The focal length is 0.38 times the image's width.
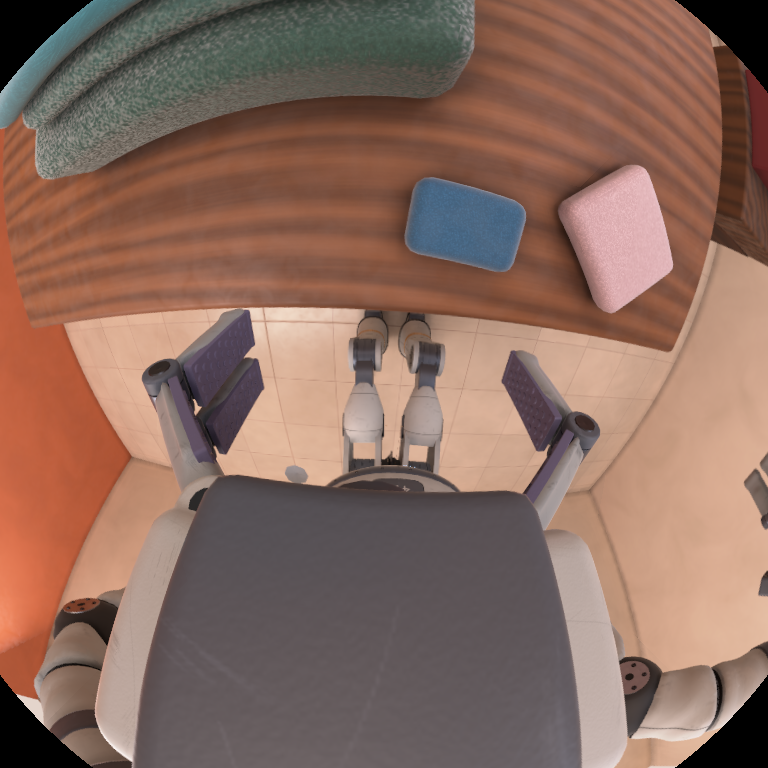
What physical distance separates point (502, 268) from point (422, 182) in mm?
129

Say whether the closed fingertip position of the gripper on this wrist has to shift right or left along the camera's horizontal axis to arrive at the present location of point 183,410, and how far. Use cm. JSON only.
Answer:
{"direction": "left", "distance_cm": 5.1}

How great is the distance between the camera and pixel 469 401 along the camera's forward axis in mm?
1388

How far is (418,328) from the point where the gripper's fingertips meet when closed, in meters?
0.916

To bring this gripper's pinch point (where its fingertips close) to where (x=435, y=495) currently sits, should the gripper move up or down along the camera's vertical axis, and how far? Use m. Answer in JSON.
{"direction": "down", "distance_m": 0.022}

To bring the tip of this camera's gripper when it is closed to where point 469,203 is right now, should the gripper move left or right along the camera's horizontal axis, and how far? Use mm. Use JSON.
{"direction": "right", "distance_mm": 88}

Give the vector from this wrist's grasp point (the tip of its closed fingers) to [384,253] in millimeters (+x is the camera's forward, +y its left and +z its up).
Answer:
(195, -2, 145)

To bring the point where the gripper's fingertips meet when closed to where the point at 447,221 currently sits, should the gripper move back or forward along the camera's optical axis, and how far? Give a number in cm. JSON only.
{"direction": "forward", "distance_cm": 13.0}

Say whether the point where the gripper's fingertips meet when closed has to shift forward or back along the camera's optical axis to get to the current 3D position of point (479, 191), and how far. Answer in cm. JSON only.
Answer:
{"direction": "forward", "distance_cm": 11.3}

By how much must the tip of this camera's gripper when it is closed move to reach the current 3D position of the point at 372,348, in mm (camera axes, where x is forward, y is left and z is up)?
(627, 29, 81)

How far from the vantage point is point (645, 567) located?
1093 millimetres

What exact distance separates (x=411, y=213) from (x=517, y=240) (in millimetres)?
120

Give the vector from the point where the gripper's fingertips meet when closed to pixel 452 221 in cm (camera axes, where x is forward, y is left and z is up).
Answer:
(12.9, -7.2, 15.5)

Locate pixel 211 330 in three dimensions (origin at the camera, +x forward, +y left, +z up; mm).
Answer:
(99, 67, 21)

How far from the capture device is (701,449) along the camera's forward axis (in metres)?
0.904

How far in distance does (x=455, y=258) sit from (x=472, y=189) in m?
0.080

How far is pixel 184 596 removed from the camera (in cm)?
1.3

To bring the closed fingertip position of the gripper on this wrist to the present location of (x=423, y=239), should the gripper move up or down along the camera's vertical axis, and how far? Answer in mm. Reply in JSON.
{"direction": "up", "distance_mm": 138}

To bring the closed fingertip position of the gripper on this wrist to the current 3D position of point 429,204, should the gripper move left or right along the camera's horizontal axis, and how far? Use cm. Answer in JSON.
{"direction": "right", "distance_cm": 4.7}

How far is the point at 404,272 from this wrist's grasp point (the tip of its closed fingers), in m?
0.245
